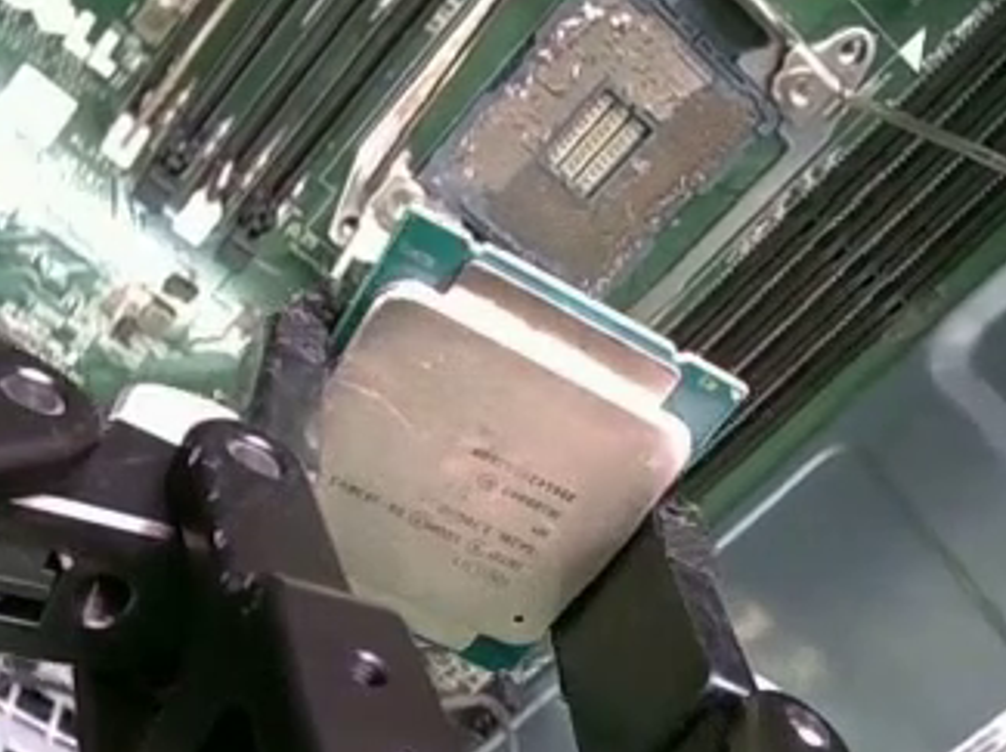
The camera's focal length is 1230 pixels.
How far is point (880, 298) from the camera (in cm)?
27.7
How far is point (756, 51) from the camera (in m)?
0.248
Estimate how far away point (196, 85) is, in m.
0.247
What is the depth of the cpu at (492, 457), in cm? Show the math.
Real span ≈ 4.3 cm
Edges: (332, 365), (630, 537)
Span in pixels = √((630 − 332)² + (537 − 365)²) = 344 px
Depth = focal length × real span / span in pixels = 1230 × 4.3 / 344 = 15.4 cm
